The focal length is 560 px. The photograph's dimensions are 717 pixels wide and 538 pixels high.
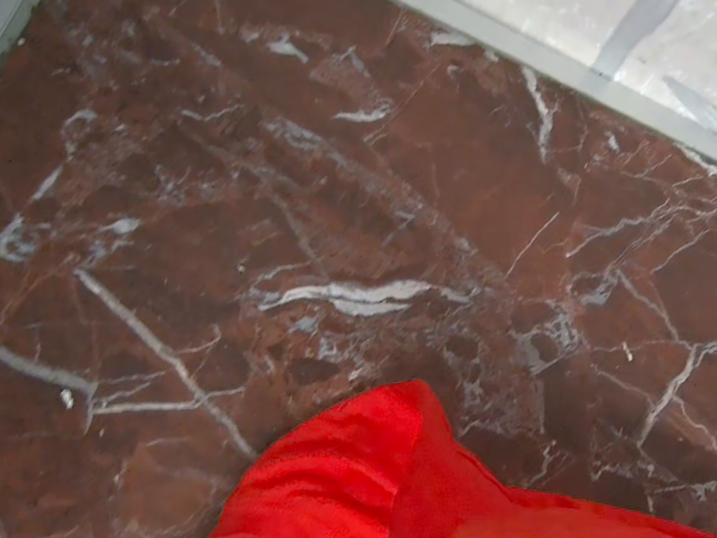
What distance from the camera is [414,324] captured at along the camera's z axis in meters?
0.34

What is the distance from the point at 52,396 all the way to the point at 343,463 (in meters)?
0.15

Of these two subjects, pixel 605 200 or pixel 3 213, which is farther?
pixel 605 200

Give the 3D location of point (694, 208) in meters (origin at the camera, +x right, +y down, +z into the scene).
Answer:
(0.244, -0.042, 0.380)

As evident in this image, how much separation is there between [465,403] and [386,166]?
146 mm

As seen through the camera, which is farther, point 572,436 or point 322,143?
point 322,143

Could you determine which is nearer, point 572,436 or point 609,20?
point 572,436

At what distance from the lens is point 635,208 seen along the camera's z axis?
37.5cm

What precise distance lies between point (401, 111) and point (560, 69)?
0.443ft

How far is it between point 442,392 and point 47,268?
0.717 ft

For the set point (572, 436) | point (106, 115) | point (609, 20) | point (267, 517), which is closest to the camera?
point (267, 517)

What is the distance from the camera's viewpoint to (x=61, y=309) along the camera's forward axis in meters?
0.32

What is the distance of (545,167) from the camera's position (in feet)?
1.24

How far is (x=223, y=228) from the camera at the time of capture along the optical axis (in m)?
0.34

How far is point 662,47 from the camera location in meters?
0.39

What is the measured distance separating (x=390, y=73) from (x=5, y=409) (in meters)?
0.28

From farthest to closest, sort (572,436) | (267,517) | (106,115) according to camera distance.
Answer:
1. (106,115)
2. (572,436)
3. (267,517)

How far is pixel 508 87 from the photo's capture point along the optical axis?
39.3 cm

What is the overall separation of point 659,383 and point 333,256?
8.84 inches

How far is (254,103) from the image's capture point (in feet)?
1.21

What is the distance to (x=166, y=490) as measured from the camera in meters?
0.30

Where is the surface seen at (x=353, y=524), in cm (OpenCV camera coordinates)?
(-0.2, 12.5, 28.4)

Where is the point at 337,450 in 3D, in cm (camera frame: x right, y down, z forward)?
(-1.0, 9.0, 29.3)
